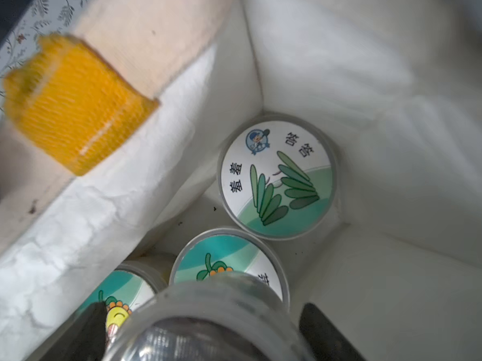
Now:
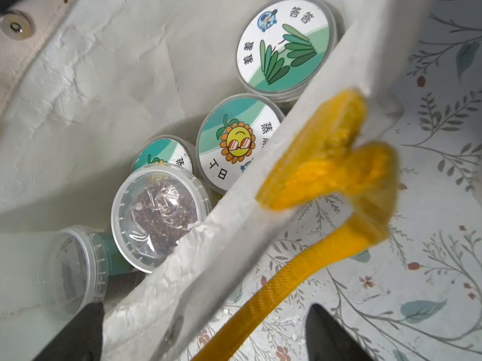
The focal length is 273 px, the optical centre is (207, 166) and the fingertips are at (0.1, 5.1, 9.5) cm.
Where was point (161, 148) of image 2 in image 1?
[119, 284]
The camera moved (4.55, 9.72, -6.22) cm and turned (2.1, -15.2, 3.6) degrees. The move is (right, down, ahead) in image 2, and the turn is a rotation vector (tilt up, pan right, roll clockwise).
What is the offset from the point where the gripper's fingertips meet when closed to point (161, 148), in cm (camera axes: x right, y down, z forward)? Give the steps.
In image 1: (119, 284)
Lens distortion: small
Without the rotation = (119, 284) rotated by (-2.1, 15.2, -3.6) degrees = (201, 293)
Disparity in y = 293 - 148 = 145 px
Pixels from centre = 293 - 166 = 127 px
Depth = (focal length × move down - pixels from centre × move ahead) / disparity = (273 × 9.72 - 127 × (-6.22)) / 145 = (2653.56 - (-789.94)) / 145 = 3443.5 / 145 = 23.7 cm
Right of the camera ≈ -4.0 cm
Down from the camera ≈ -1.4 cm
From the fingertips = (right, down, depth) - fingertips = (-4.0, -1.4, 23.7) - (0.1, 5.1, 9.5) = (-4.1, -6.5, 14.2) cm
Would the fingertips close on that exact spot? no
